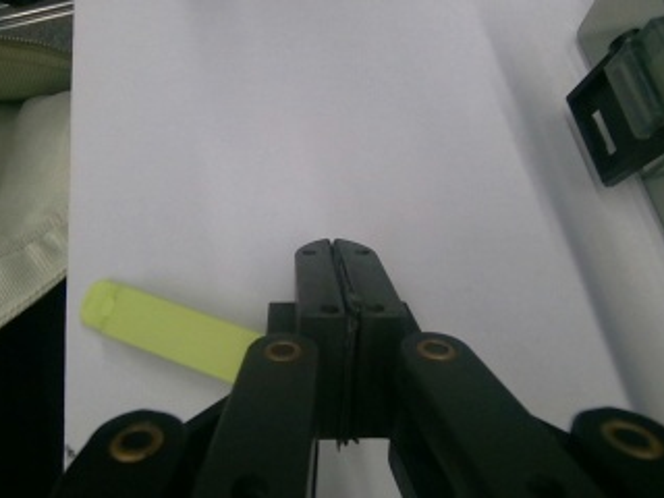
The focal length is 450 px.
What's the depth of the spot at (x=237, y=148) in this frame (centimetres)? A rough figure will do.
13
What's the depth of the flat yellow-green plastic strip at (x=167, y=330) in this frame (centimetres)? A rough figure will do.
11
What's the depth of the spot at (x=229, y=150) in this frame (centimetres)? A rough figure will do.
13
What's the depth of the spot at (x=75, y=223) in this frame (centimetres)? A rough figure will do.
13
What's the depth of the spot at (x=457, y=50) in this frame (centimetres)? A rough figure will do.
14
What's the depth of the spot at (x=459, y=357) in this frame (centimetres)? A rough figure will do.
7
